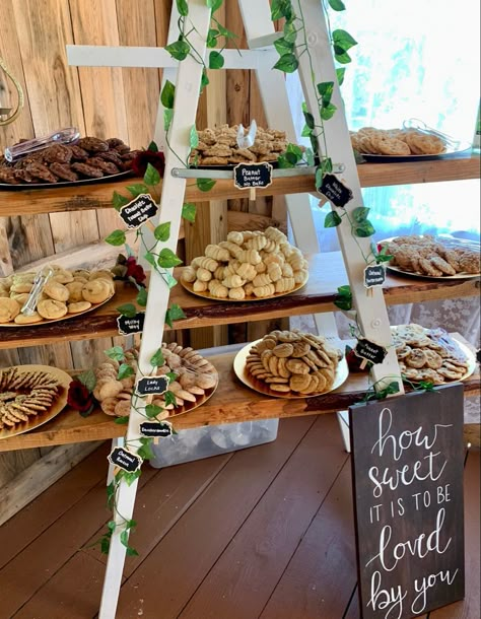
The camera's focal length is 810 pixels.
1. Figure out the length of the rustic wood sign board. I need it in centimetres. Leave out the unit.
57
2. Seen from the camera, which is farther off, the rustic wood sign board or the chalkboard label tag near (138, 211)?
rustic wood sign board
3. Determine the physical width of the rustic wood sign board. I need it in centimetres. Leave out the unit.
27
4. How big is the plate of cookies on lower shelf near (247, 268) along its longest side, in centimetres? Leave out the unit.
30
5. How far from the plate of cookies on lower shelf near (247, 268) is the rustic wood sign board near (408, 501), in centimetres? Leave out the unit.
74
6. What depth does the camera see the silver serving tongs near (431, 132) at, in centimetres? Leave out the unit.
187
